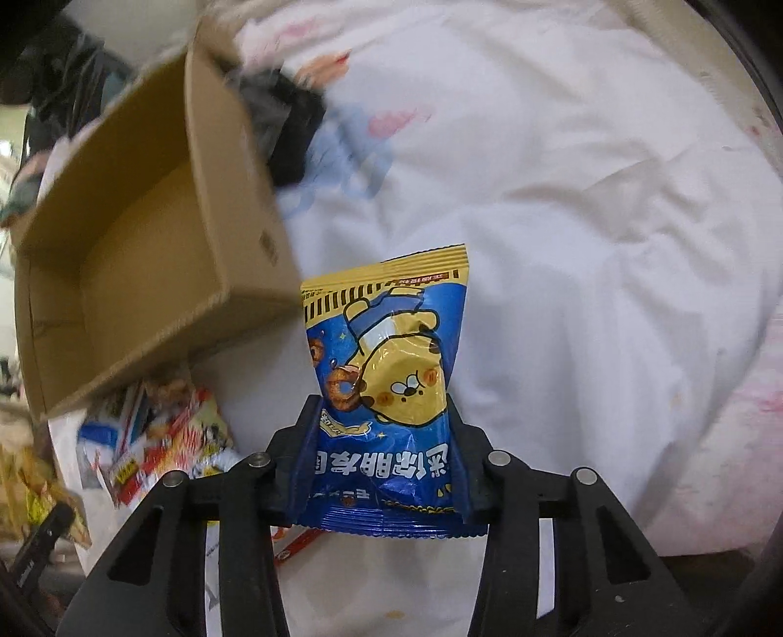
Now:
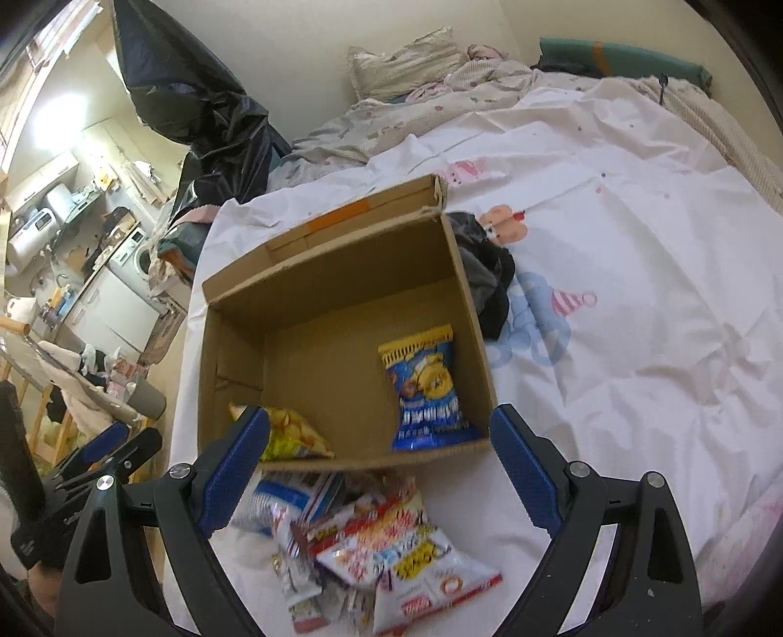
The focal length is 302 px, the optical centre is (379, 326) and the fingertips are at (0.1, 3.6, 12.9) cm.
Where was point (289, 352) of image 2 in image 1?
[96, 269]
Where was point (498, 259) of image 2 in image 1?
[290, 95]
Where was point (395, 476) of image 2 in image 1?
[184, 382]
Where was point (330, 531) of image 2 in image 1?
[130, 470]
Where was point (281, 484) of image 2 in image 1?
[95, 424]
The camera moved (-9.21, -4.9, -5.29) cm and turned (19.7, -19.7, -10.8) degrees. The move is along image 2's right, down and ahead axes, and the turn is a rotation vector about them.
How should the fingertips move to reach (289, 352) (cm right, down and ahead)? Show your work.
In image 1: (96, 269)
Lens distortion: too large to triangulate
Depth by eye ≈ 37.1 cm
Right of the camera ≈ -11.4 cm
Down from the camera ≈ 3.3 cm
From the fingertips = (right, down, depth) - fingertips = (-11.4, 3.3, 37.1) - (0.1, 3.6, 12.9) = (-11.5, -0.3, 24.2) cm
Is that point where the fingertips would close? no
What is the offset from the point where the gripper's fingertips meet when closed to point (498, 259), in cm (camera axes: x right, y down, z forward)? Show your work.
In image 1: (290, 95)
Lens distortion: too large to triangulate
Depth by eye ≈ 32.4 cm
Right of the camera ≈ 13.7 cm
Down from the camera ≈ -7.7 cm
From the fingertips = (right, down, depth) - fingertips = (13.7, -7.7, 32.4) - (0.1, 3.6, 12.9) = (13.6, -11.3, 19.5) cm
Is that point where the fingertips would close? no
